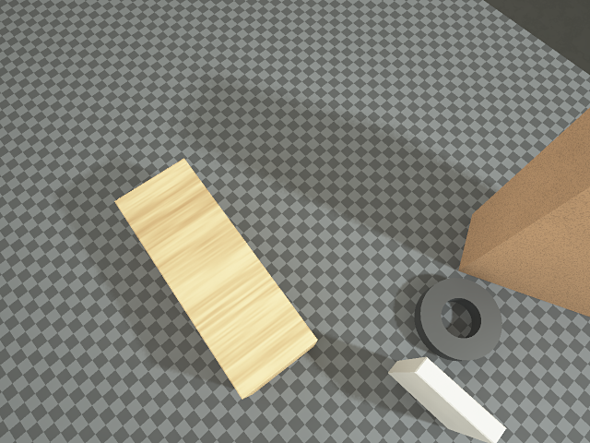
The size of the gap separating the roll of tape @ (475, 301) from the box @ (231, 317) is 8.8 cm.
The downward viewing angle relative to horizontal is 70°.
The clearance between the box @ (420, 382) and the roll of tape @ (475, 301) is 2.5 cm.
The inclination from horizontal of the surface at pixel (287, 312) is 0°.
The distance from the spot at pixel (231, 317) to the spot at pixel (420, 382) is 13.2 cm.
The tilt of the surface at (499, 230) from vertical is 0°.
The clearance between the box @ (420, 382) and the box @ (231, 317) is 6.3 cm.
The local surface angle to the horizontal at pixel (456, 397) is 0°.
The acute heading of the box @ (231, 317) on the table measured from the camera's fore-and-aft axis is 37°.
